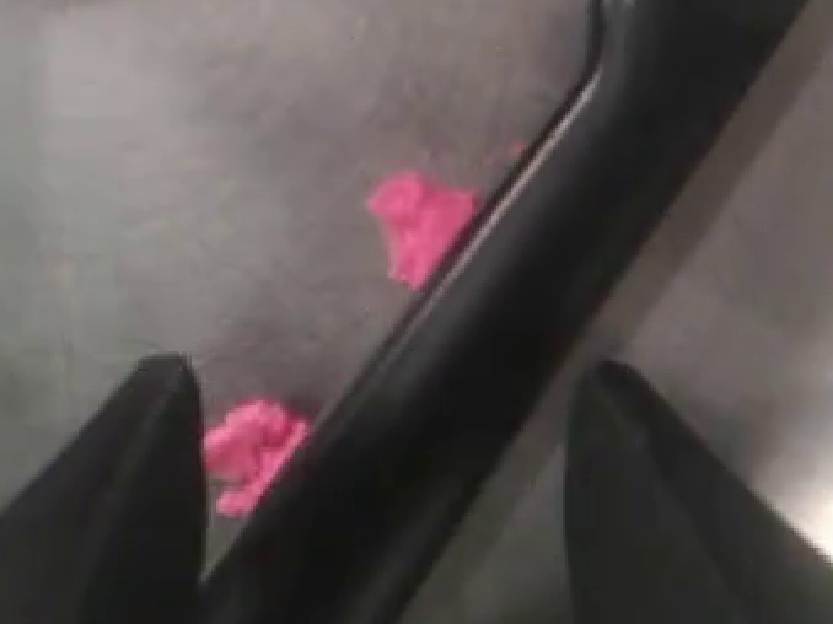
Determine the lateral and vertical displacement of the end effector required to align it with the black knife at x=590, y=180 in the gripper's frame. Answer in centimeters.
Right: 1.9cm; up: 3.1cm

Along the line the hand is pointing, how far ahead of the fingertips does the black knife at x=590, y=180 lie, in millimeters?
16mm

